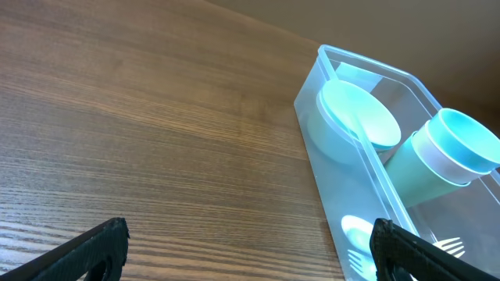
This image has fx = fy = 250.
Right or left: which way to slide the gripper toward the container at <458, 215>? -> Right.
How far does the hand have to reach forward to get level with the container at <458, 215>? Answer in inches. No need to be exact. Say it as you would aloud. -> Six inches.
